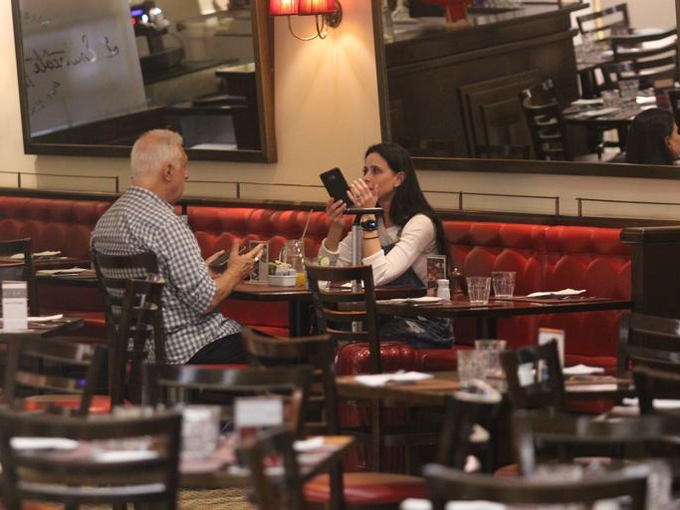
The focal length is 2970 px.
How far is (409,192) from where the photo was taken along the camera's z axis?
46.3 ft

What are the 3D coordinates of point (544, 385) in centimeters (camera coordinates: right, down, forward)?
(62, 40, 899)

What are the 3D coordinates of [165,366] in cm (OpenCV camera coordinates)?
(-48, 30, 810)

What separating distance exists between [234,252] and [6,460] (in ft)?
19.9

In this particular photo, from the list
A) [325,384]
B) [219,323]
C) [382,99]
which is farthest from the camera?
[382,99]

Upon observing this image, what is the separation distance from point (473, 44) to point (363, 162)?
1.75 metres

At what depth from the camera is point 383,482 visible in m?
8.90

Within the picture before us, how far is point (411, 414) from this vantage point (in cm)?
1273

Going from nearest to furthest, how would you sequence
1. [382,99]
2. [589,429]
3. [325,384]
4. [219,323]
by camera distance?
1. [589,429]
2. [325,384]
3. [219,323]
4. [382,99]

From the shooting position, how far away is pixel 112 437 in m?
6.58

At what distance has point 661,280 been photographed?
1318cm

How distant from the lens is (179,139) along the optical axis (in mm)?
13145

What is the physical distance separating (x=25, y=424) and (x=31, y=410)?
2289mm

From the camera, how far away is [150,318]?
11950mm

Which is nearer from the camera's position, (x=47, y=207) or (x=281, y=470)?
(x=281, y=470)

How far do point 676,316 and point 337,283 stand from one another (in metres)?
1.69

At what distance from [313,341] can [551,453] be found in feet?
6.69

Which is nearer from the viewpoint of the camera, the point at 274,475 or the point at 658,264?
the point at 274,475

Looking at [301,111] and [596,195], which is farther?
[301,111]

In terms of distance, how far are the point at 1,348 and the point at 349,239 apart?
1.81 m

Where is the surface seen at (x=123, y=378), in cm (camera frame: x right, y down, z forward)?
(-84, 48, 1158)

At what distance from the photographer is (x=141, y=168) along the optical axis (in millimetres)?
12988

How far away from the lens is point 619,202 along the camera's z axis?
47.6 ft
